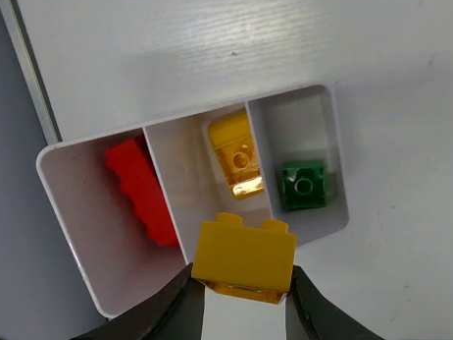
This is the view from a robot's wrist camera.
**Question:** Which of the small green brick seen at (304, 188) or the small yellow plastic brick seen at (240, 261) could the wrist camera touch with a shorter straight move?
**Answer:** The small yellow plastic brick

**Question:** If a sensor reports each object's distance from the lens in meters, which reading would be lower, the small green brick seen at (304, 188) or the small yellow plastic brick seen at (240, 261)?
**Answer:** The small yellow plastic brick

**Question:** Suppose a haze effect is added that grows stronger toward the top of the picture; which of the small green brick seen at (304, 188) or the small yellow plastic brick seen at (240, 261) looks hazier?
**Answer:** The small green brick

